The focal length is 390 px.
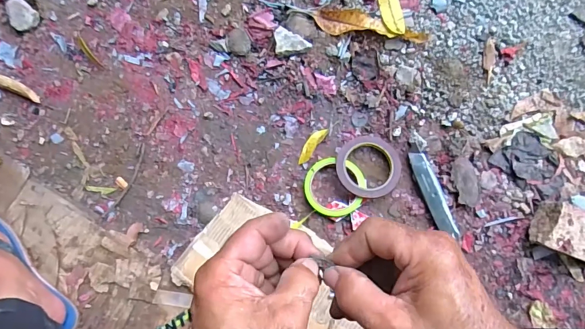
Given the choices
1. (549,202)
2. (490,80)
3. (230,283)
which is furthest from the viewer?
(490,80)

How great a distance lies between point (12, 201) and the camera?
2.113 ft

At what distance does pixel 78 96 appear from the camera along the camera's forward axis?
0.69m

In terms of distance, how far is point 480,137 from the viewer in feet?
2.15

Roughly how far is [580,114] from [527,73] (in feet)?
0.35

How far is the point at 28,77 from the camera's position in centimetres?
69.8

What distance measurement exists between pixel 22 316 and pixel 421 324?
0.49 m

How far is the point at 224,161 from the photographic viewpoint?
0.66m

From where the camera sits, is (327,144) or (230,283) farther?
(327,144)

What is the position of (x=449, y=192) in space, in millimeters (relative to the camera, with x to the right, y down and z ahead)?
(257, 46, 632)

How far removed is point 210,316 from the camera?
0.691 feet

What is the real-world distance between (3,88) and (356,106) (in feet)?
2.06

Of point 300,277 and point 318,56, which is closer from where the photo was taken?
point 300,277

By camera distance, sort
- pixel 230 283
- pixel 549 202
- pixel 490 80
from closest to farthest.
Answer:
pixel 230 283
pixel 549 202
pixel 490 80

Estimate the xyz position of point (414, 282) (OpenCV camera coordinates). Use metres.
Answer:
(0.069, 0.066, 0.218)

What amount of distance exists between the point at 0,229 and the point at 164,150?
0.915ft

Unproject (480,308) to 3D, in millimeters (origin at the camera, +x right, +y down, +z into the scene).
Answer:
(102, 79, 211)

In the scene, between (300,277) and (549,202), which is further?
(549,202)

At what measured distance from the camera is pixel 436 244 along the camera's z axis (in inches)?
8.62

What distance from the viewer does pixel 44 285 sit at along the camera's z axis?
1.946 feet

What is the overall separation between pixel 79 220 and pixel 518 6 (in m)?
0.86

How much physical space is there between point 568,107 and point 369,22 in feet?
1.20

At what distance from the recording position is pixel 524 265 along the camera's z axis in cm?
61.3
